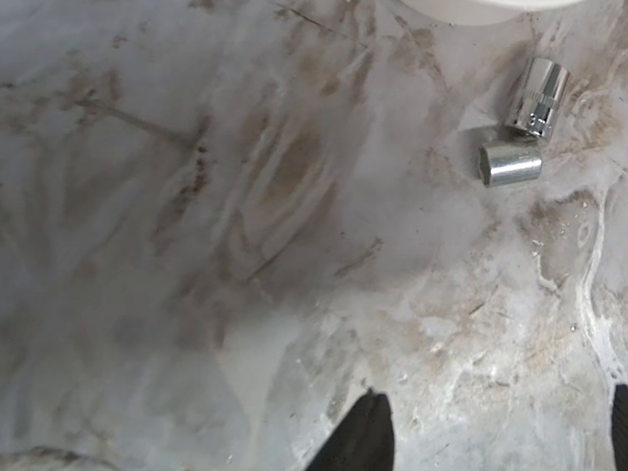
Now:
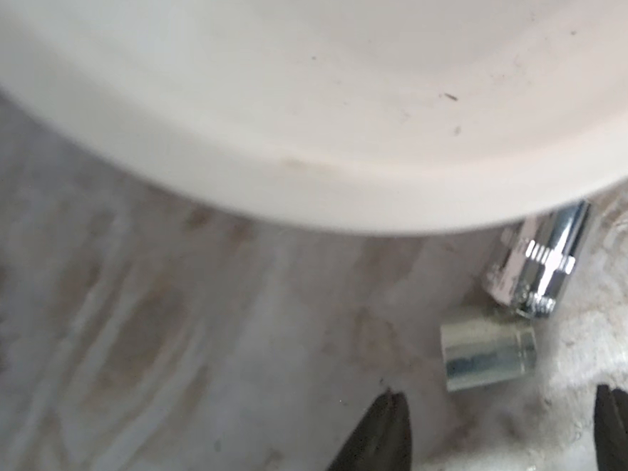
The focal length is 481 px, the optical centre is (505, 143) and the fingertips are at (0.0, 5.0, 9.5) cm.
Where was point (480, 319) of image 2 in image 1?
[508, 145]
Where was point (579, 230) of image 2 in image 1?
[562, 92]
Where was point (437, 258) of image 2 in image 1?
[474, 117]
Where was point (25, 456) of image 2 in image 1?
[220, 240]
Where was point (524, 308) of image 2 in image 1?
[538, 130]
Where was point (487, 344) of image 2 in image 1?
[514, 156]
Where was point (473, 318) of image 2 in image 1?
[503, 145]
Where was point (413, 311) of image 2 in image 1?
[461, 150]
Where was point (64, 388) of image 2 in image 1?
[246, 196]
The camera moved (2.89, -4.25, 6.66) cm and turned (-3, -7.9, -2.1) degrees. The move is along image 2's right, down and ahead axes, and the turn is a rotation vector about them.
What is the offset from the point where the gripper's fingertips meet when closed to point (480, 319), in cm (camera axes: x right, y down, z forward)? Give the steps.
In image 1: (508, 145)
Lens distortion: small
With the camera's turn undone = (508, 145) rotated by (3, 7.9, 2.1) degrees = (575, 121)
Shift in y = 121 - 319 = -198 px
Pixels from centre = 121 - 143 = -22 px
Depth = (focal length × move down - pixels from centre × move ahead) / shift = (481 × (-4.25) - (-22) × 6.66) / (-198) = (-2044.25 - (-146.52)) / (-198) = -1897.73 / (-198) = 9.6 cm
Right of the camera ≈ -0.5 cm
Down from the camera ≈ 3.3 cm
From the fingertips = (right, down, depth) - fingertips = (-0.5, 3.3, 9.6) - (0.0, 5.0, 9.5) = (-0.5, -1.7, 0.1) cm
Between the fingers? maybe
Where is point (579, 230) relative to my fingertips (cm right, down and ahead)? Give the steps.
In image 1: (562, 92)
Lens distortion: small
With the camera's turn undone = (562, 92) rotated by (3, 7.9, 2.1) degrees = (634, 68)
Shift in y = 68 - 230 = -162 px
Pixels from centre = 68 - 143 = -75 px
Depth = (focal length × move down - pixels from centre × move ahead) / shift = (481 × (-4.25) - (-75) × 6.66) / (-162) = (-2044.25 - (-499.5)) / (-162) = -1544.75 / (-162) = 9.5 cm
Right of the camera = (x - centre x) × depth / focal length = (579 - 505) × 9.5 / 481 = 1.5 cm
Down from the camera = (y - centre y) × depth / focal length = (230 - 143) × 9.5 / 481 = 1.7 cm
From the fingertips = (right, down, depth) - fingertips = (1.5, 1.7, 9.5) - (0.0, 5.0, 9.5) = (1.5, -3.3, 0.0) cm
Between the fingers? no
